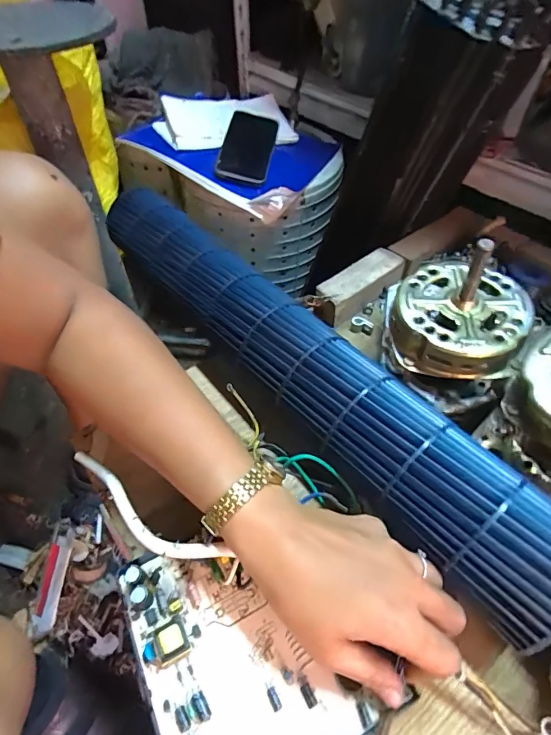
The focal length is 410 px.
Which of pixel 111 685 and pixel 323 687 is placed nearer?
pixel 323 687

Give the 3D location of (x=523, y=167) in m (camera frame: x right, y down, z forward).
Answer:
(0.320, -0.258, 0.535)

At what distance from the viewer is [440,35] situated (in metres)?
0.365

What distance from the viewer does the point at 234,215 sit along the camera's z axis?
26.28 inches

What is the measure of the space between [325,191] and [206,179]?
0.632 feet

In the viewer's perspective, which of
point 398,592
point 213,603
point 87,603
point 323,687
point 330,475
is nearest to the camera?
point 398,592

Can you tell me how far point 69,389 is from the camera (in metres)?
0.288

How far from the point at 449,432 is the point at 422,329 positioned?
0.095m

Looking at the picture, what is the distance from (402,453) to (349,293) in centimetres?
23.5

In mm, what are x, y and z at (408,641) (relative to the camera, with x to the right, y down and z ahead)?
(72, 148, 223)

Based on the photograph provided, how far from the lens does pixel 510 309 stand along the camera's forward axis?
345mm

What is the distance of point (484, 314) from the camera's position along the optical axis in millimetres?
346

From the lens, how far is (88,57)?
616mm

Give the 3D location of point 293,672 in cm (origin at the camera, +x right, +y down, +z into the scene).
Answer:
(1.2, 19.6, 26.6)

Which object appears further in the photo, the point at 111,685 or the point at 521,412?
the point at 111,685

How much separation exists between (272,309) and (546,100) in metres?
0.547

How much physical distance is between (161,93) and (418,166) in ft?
1.592

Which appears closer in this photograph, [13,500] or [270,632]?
[270,632]

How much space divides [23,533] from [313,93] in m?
0.875

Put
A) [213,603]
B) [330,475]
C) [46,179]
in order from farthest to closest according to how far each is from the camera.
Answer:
[46,179] → [330,475] → [213,603]

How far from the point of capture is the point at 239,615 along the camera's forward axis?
285mm

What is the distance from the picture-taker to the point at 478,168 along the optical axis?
0.574m

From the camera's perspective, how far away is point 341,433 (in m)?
0.311
